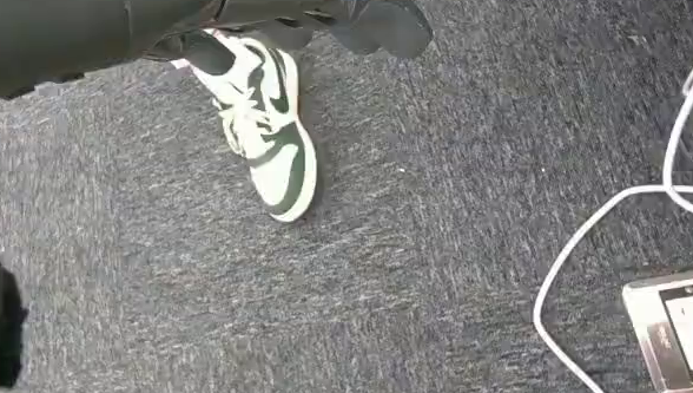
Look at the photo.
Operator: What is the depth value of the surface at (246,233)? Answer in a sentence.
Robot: Relative to the camera, the surface at (246,233) sits at a depth of 66.6cm.
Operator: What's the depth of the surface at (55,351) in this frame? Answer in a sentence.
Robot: Relative to the camera, the surface at (55,351) sits at a depth of 77.0cm.
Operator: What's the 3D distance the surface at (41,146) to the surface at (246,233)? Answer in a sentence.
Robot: From the surface at (41,146) to the surface at (246,233) it is 50.4cm.
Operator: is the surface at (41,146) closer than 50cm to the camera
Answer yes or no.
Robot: No
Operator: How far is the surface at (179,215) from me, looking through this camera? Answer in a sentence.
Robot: The distance from the camera to the surface at (179,215) is 71.9cm.
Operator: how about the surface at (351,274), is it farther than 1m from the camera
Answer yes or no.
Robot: No
